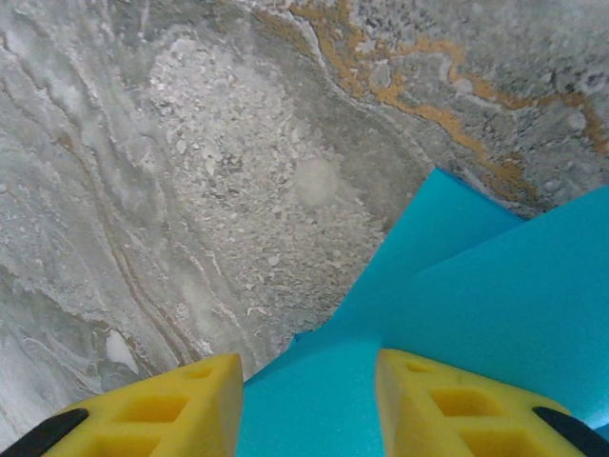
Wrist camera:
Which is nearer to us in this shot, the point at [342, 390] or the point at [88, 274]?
the point at [342, 390]
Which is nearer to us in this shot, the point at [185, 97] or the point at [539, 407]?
the point at [539, 407]
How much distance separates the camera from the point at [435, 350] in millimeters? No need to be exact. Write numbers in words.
eighty-four millimetres
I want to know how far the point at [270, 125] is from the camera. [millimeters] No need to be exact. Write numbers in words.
ninety-six millimetres
